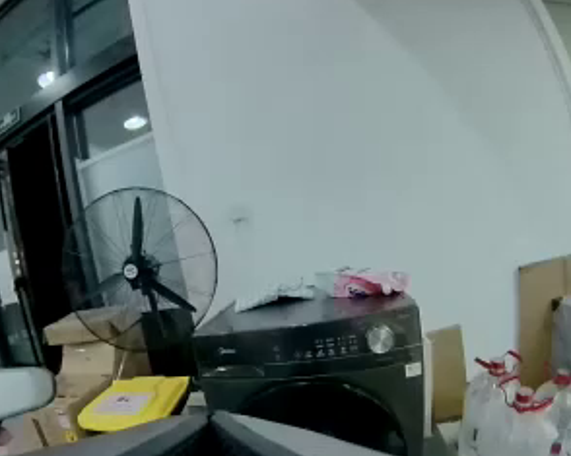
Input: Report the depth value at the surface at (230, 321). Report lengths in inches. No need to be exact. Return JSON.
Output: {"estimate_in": 32}
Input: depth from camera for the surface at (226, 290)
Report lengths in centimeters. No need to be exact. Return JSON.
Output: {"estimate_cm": 146}
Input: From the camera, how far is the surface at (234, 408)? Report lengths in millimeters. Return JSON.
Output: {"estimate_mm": 701}
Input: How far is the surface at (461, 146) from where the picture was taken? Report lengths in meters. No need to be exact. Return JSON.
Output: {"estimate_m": 1.38}
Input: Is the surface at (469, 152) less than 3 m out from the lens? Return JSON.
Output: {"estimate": true}
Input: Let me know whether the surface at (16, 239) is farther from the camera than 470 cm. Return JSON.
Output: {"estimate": false}
